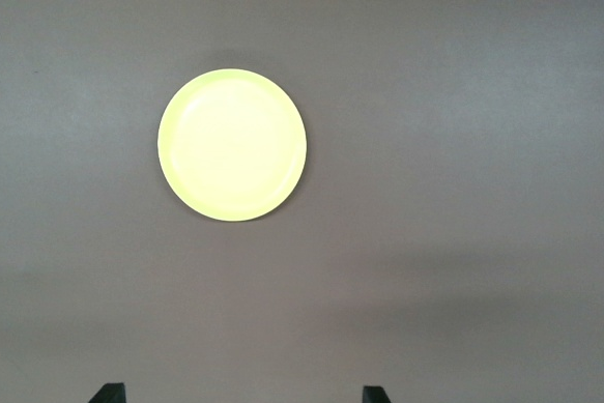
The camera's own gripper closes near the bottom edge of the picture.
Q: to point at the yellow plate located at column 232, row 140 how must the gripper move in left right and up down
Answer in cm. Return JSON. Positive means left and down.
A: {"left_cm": 4.0, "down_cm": -15.8}
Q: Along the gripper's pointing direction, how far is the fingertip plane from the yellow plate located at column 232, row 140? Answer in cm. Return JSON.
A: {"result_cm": 36.7}
